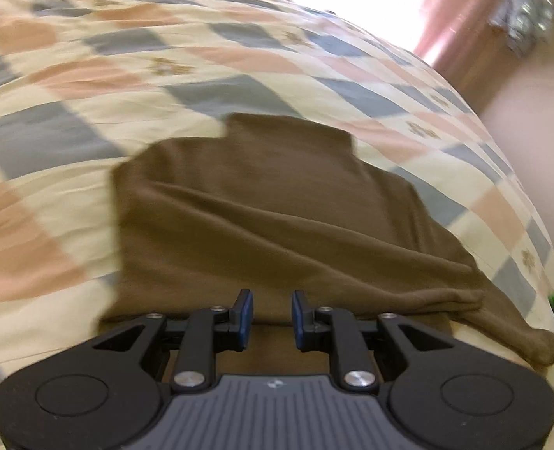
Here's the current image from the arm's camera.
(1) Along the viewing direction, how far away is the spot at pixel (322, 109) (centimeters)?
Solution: It's about 44 cm away.
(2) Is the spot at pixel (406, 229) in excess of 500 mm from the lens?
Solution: no
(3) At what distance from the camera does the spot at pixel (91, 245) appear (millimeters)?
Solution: Looks like 211 mm.
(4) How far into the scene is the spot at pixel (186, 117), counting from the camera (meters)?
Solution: That's 0.33 m.
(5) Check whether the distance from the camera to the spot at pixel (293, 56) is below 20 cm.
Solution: no
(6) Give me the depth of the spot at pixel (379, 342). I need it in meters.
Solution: 0.09 m.
